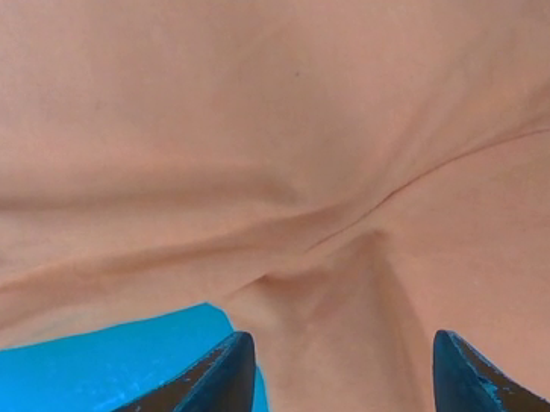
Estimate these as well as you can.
Right now, the cloth at pixel (368, 121) is 8.5 centimeters from the gripper tips.
